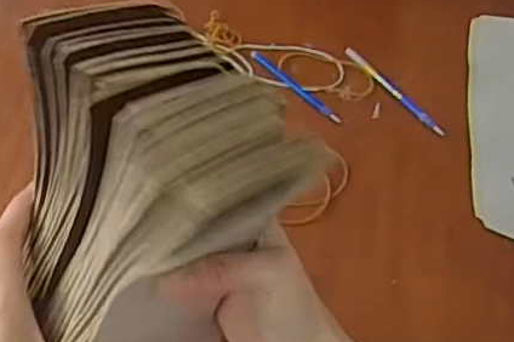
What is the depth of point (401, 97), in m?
0.605
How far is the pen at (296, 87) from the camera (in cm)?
61.8
